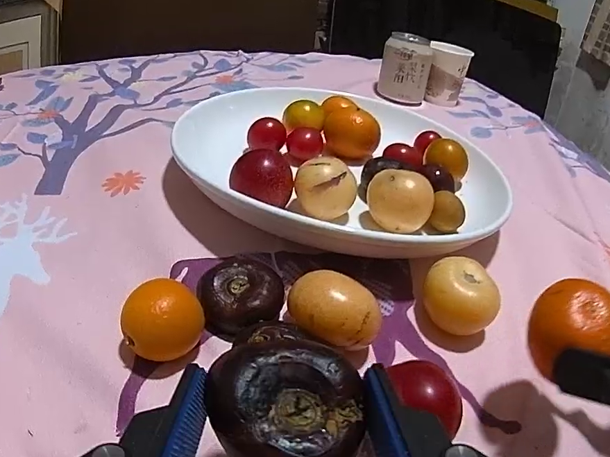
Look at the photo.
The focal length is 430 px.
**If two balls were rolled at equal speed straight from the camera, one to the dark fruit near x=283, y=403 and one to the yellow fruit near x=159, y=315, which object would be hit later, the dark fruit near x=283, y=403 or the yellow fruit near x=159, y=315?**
The yellow fruit.

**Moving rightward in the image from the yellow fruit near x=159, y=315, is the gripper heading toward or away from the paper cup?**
Toward.

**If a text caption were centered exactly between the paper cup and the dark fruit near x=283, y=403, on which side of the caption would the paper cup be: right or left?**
Right.

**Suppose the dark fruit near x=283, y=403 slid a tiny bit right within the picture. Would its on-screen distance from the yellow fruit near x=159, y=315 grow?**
Yes.

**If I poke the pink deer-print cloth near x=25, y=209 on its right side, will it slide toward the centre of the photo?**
No.

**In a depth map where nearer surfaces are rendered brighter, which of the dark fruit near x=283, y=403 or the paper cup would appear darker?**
The paper cup.

